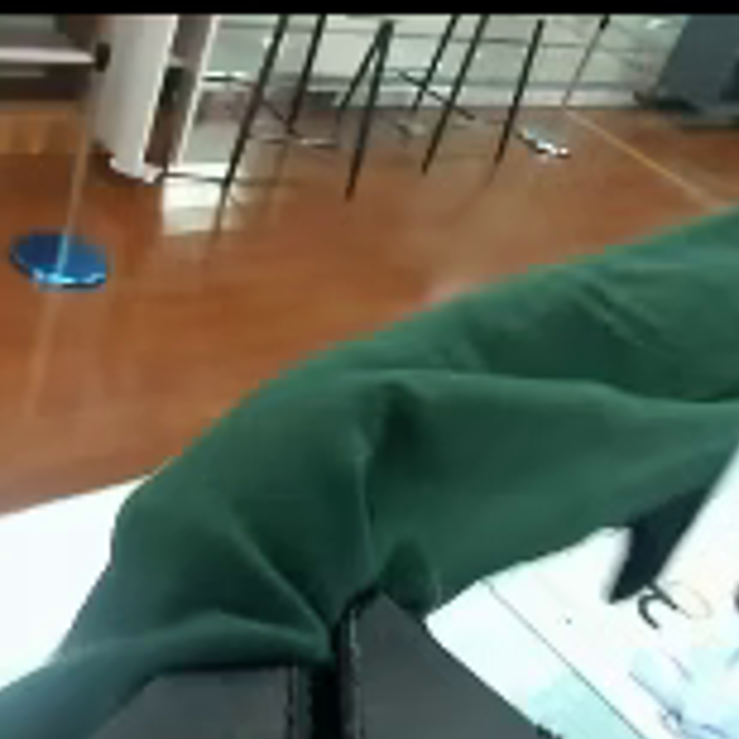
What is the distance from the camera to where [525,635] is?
108.7cm

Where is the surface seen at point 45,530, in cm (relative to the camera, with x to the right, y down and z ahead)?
(-27.7, 13.7, 97.4)

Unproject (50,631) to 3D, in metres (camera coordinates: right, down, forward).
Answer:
(-0.250, 0.205, 0.888)

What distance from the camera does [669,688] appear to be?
1098 millimetres

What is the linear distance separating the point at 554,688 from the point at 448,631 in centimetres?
10.9

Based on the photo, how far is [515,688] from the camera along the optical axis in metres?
1.024

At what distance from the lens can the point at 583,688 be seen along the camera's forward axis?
105.7 centimetres

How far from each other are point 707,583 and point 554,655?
0.277 metres

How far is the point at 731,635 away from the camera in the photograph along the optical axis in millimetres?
1203

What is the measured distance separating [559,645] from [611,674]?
0.184ft

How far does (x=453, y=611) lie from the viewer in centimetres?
107.6

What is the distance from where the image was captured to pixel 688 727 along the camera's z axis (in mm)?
1062

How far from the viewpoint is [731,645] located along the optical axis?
3.858 feet

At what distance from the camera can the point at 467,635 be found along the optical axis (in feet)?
3.469

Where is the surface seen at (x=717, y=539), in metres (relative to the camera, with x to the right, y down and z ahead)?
(0.407, 0.200, 1.350)
